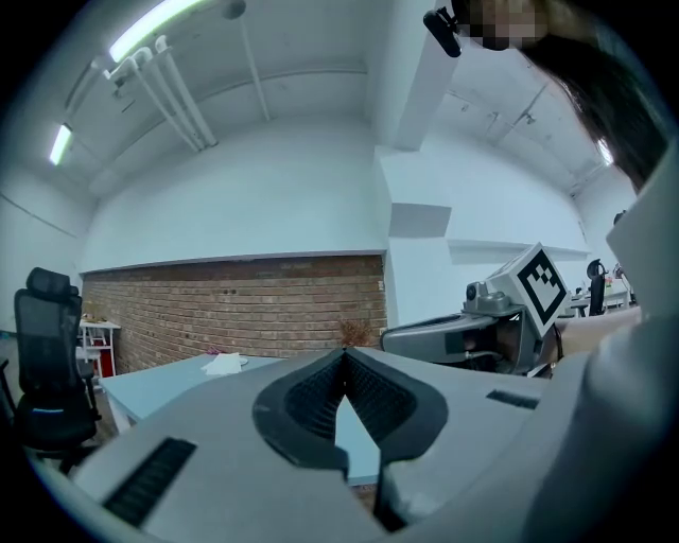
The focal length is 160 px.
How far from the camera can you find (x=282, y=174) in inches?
44.50

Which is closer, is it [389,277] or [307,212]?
[389,277]

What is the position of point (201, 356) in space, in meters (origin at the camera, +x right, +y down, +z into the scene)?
(-0.897, 0.558, 0.759)

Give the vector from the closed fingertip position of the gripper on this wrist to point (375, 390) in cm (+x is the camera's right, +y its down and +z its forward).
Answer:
(1.0, 1.0, -3.8)

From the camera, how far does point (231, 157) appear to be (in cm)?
119.4

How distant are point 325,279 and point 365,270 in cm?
28.3

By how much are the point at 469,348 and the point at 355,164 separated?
141.7 cm

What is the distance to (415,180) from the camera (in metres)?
0.888

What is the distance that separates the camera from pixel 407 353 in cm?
13.4

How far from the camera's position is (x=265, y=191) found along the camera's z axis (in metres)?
1.085

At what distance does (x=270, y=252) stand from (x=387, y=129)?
1.296m

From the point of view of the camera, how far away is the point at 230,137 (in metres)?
1.291

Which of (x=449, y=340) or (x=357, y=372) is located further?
(x=449, y=340)

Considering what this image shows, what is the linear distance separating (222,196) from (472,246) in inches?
83.56

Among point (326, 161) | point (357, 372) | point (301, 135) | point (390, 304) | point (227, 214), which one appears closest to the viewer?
point (357, 372)

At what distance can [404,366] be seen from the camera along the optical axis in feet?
0.247

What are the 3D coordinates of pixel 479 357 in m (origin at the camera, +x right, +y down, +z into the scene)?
(0.126, 0.081, 0.109)

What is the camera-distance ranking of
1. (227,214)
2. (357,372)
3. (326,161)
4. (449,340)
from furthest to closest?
(326,161) → (227,214) → (449,340) → (357,372)

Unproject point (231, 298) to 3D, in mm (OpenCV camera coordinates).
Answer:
(-785, 205, 1016)

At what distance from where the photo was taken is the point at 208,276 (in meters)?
1.047

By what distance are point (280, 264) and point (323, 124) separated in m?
1.526

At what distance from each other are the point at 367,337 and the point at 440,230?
82.5 cm

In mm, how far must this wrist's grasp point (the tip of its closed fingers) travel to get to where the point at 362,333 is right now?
811

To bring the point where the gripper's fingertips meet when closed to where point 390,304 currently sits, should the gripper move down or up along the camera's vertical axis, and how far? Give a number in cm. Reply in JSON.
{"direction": "down", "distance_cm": 16.1}

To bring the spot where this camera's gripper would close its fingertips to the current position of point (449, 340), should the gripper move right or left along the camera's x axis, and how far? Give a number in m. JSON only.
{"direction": "right", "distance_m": 0.086}

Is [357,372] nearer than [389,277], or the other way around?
[357,372]

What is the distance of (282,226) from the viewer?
1012 mm
